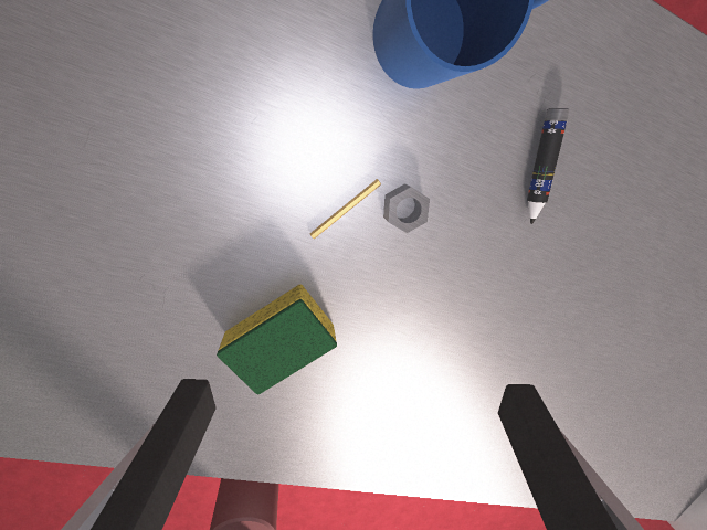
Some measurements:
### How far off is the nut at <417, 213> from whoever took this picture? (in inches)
12.9

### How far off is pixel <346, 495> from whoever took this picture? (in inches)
67.6

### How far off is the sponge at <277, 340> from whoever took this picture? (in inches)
12.7

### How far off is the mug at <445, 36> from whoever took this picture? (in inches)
11.1

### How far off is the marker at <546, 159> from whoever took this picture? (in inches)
12.6

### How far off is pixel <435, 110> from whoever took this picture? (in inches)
12.0

